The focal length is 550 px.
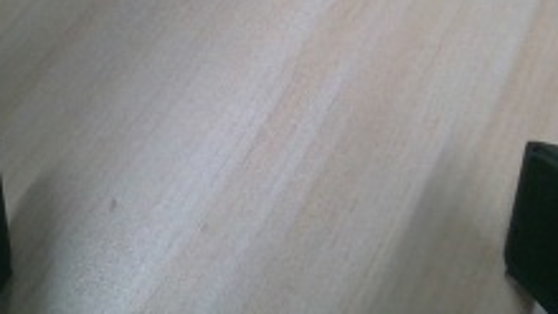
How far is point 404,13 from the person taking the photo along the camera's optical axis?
129 millimetres

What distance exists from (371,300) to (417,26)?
0.205 feet

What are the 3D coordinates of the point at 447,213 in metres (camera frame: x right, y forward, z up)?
(0.031, 0.109, -0.011)

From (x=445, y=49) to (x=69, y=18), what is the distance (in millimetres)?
84

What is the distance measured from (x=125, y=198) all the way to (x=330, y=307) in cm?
4.2

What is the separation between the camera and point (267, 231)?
10.3cm

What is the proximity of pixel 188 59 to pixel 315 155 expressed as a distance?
0.03 metres

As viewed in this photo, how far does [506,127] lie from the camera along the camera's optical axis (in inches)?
4.69

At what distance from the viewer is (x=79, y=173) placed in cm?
10.3

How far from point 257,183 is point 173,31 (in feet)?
0.13

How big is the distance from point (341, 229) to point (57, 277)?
52mm

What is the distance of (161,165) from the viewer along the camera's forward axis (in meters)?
0.11

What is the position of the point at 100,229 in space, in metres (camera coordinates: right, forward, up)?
(-0.033, 0.099, -0.013)

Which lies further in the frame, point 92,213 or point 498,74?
point 498,74

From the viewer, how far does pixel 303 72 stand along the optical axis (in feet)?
0.39

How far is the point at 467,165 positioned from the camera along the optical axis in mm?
114

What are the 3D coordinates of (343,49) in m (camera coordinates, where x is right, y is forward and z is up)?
(0.014, 0.123, 0.024)

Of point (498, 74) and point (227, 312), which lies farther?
point (498, 74)

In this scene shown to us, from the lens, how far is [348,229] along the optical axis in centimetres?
10.6

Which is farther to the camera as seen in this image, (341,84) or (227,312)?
(341,84)

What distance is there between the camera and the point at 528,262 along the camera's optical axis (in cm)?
9.0
